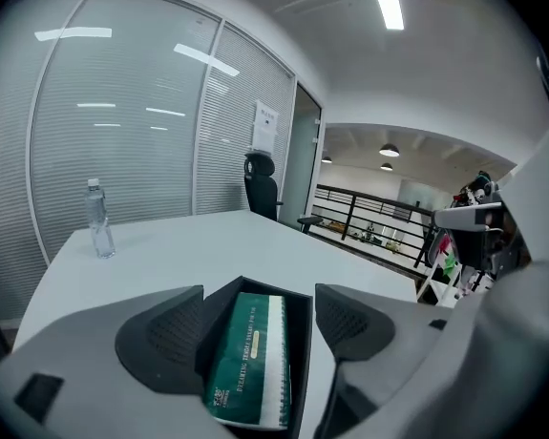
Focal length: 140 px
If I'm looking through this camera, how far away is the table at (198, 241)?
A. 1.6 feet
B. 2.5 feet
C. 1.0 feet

A.

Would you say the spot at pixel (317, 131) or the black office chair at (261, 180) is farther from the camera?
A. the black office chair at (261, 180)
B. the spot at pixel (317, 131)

B.

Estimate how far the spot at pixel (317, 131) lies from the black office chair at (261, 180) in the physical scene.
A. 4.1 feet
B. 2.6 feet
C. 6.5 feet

C.

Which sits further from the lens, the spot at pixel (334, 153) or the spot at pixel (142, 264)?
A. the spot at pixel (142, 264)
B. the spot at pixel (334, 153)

B.

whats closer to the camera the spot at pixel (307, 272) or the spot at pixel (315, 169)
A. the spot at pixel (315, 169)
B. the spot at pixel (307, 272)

B.

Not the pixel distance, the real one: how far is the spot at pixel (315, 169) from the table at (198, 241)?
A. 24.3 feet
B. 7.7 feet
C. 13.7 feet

B.

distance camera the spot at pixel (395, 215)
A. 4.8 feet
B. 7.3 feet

B.

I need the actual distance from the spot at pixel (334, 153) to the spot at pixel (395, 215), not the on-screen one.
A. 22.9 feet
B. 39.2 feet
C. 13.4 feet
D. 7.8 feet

D.

